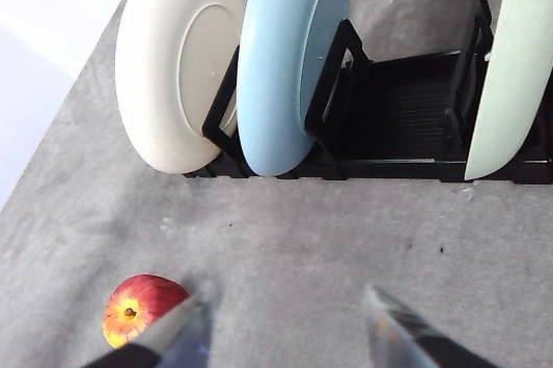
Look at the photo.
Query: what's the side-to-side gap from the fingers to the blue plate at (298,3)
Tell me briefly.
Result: About 5 millimeters right.
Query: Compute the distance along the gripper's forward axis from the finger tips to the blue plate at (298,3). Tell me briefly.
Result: 194 millimeters ahead.
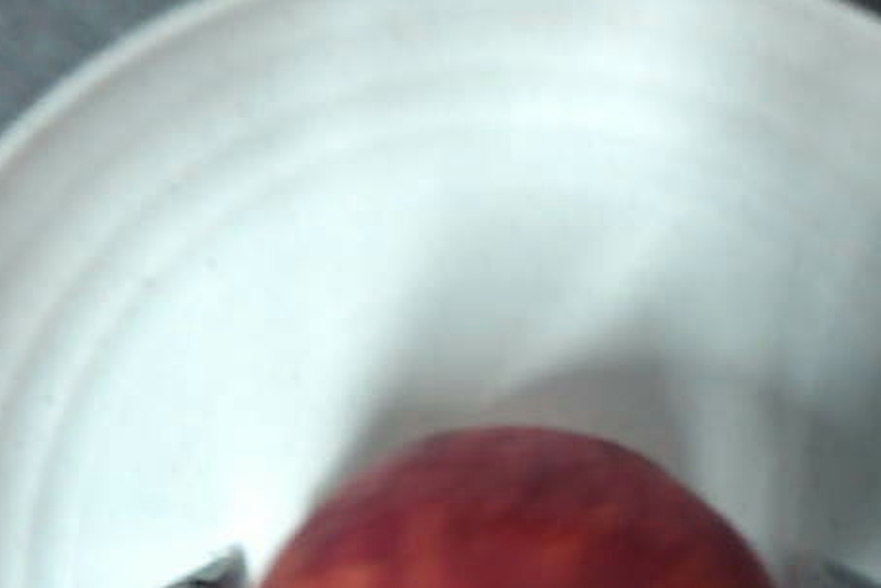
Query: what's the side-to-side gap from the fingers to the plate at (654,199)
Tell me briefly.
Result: About 19 millimeters right.
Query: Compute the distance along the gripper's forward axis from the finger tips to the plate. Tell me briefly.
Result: 16 millimeters ahead.
